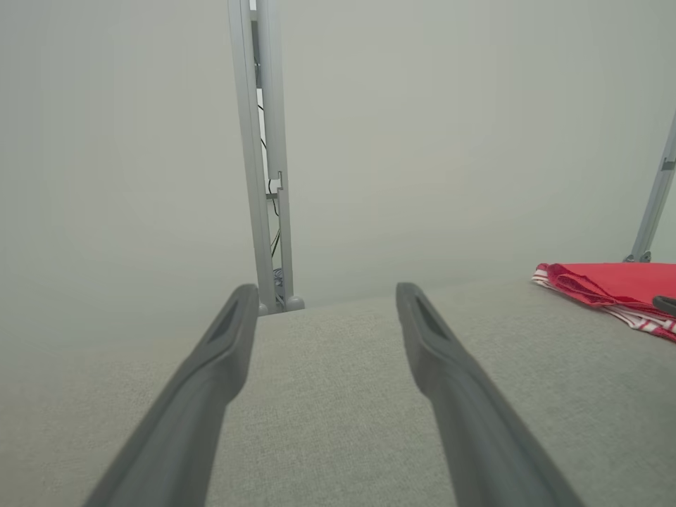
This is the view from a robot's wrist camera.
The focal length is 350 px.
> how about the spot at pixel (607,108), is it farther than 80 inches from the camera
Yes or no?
No
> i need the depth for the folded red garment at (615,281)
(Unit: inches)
Approx. 17.4 inches
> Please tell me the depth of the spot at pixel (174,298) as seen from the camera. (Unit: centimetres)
Approx. 66.2 centimetres
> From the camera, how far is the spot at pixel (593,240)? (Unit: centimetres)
Approx. 94.4 centimetres
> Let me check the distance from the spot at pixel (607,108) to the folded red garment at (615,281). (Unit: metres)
Approx. 0.588 metres
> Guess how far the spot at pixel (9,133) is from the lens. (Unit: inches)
Approx. 19.2 inches
